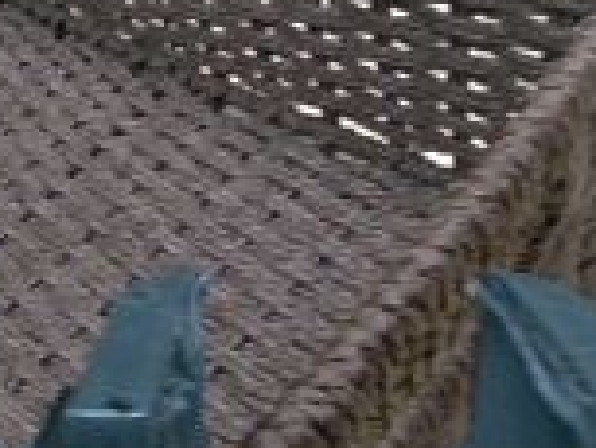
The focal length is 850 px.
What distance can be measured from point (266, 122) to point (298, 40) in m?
0.036

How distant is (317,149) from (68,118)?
0.322 feet

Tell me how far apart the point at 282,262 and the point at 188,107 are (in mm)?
86

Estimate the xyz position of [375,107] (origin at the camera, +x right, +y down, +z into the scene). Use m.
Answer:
(0.024, -0.036, 0.269)

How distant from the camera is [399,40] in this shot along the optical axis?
0.829 feet

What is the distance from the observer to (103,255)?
269 mm

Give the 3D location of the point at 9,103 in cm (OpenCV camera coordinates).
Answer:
(-11.2, -4.7, 32.9)

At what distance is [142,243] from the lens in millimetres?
270

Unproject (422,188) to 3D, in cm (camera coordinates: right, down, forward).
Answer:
(3.9, -1.1, 26.8)

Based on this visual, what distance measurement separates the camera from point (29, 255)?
0.896 ft

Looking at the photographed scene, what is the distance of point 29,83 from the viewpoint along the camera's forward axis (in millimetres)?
336

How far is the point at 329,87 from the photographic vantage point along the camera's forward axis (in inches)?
10.97

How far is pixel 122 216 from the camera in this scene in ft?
0.918

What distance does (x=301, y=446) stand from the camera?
0.279 ft

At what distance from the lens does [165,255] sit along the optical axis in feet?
0.875

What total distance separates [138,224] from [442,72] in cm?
10.7
